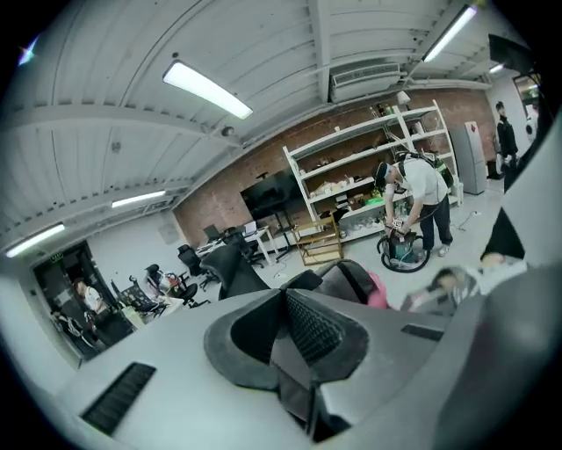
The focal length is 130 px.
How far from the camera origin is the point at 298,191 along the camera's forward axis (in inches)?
96.88

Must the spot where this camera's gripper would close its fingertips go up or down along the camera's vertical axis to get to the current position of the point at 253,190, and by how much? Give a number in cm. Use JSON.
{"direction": "up", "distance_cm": 75.6}

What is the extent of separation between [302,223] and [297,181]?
103.7 centimetres

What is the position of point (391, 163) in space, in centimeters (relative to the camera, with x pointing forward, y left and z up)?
(212.0, -221.1, 125.0)

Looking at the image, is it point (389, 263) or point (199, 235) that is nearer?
point (389, 263)

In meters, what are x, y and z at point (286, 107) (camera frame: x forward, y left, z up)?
(2.167, -0.082, 2.350)

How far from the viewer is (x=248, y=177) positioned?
3072 mm

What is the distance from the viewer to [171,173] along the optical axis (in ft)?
8.37

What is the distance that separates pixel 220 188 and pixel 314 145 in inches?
103.30

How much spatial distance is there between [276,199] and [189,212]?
329.9 centimetres

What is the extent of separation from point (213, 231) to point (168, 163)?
2001 millimetres

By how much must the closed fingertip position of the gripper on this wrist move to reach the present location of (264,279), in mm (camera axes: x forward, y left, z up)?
(2310, 349, -1013)

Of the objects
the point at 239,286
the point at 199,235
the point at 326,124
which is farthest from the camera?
the point at 199,235

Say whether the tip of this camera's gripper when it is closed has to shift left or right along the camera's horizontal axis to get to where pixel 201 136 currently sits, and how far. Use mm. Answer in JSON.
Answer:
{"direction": "left", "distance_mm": 1320}

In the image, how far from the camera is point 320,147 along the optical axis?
2259 millimetres

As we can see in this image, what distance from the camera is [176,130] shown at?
1.27m

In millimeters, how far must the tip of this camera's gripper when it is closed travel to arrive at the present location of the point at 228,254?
684

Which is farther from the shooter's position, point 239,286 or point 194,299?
point 194,299

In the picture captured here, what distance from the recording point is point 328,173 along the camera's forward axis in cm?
255.5

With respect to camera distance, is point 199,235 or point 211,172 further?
point 199,235

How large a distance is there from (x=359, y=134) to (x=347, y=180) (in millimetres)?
1127

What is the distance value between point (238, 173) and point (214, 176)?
0.79 metres

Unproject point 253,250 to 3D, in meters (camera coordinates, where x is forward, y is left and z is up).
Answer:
(2.887, 0.651, -0.594)

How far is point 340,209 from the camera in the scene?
2.34 metres

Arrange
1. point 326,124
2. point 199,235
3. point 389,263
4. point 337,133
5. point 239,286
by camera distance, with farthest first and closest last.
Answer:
point 199,235 → point 326,124 → point 337,133 → point 389,263 → point 239,286

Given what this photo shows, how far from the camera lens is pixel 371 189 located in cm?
229.8

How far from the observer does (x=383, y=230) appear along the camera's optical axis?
2047mm
